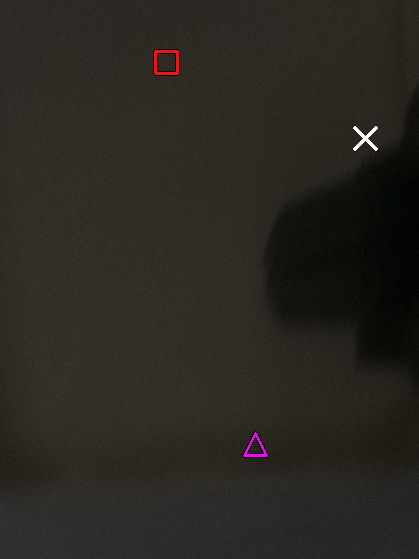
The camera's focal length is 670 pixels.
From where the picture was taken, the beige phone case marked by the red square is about 12.1 cm away.
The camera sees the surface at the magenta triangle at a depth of 11.8 cm.
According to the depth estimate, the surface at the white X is 11.7 cm from the camera.
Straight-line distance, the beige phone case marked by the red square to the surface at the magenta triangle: 7.0 cm.
